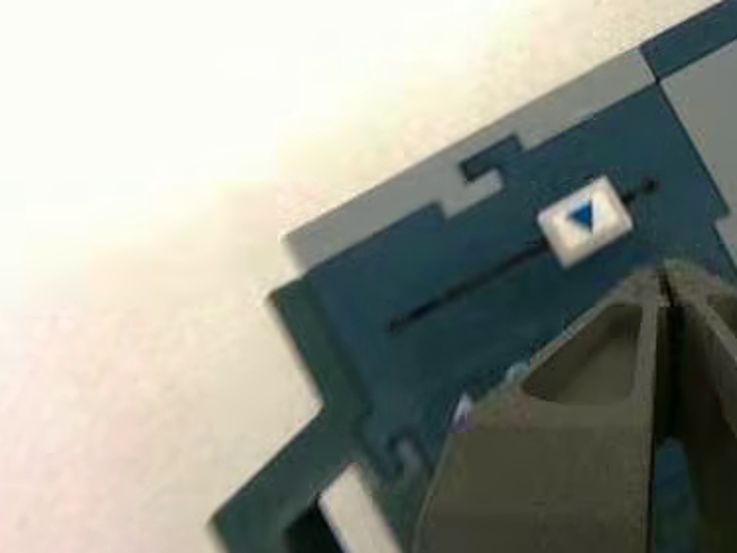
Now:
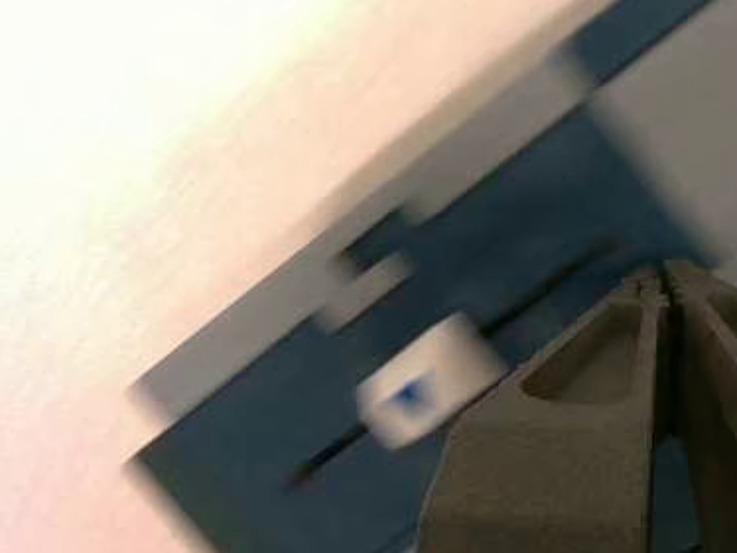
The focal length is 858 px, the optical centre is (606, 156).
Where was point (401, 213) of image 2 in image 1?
[514, 139]
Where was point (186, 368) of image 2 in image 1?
[323, 233]
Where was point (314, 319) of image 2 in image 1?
[431, 209]
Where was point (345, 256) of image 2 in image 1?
[463, 166]
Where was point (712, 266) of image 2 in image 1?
[719, 221]
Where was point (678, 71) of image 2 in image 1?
[720, 74]
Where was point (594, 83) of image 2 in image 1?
[662, 74]
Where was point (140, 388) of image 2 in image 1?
[284, 243]
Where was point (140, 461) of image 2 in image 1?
[272, 300]
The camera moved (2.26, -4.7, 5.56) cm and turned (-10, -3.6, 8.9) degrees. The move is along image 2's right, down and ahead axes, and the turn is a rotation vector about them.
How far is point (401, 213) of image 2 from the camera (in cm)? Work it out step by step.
Match in image 1: (514, 139)
Lens distortion: small
Corrected for the turn = (514, 139) rotated by (10, 3.6, -8.9) degrees = (554, -1)
Shift in y = -1 - 213 = -214 px
Pixels from centre = -1 - 156 = -157 px
Depth = (focal length × move down - pixels from centre × move ahead) / shift = (858 × (-4.7) - (-157) × 5.56) / (-214) = (-4032.6 - (-872.92)) / (-214) = -3159.68 / (-214) = 14.8 cm
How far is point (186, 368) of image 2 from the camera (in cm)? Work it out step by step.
Match in image 1: (323, 233)
Lens distortion: small
Corrected for the turn = (323, 233) rotated by (10, 3.6, -8.9) degrees = (386, 121)
Shift in y = 121 - 368 = -247 px
Pixels from centre = 121 - 156 = -35 px
Depth = (focal length × move down - pixels from centre × move ahead) / shift = (858 × (-4.7) - (-35) × 5.56) / (-247) = (-4032.6 - (-194.6)) / (-247) = -3838 / (-247) = 15.5 cm
